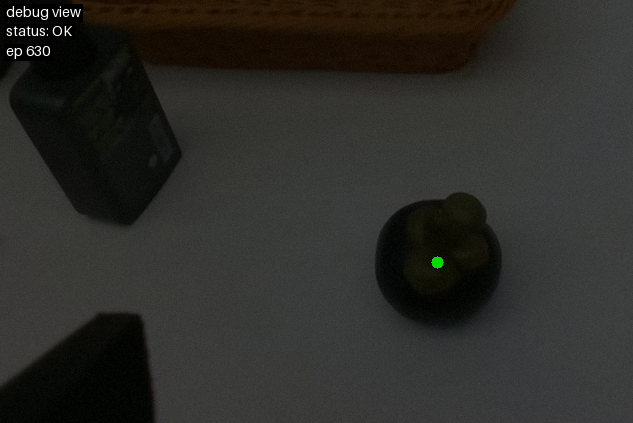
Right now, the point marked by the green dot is 11 inches from the gripper tips.
